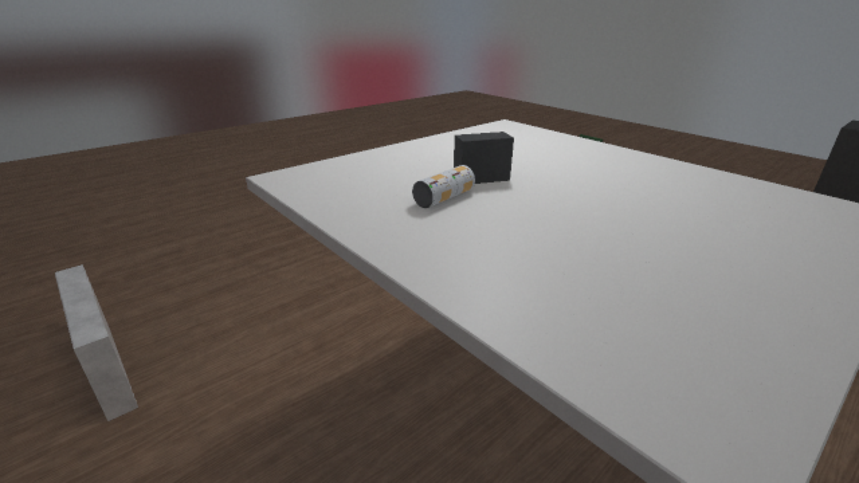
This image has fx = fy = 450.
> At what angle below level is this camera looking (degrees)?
28 deg
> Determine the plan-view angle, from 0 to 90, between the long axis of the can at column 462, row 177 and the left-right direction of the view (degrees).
47 deg
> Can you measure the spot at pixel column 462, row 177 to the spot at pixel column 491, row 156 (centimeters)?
10.9 centimetres
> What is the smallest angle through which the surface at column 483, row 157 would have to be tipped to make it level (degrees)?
90 deg
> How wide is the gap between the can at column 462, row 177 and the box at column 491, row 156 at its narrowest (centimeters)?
1.0 centimetres
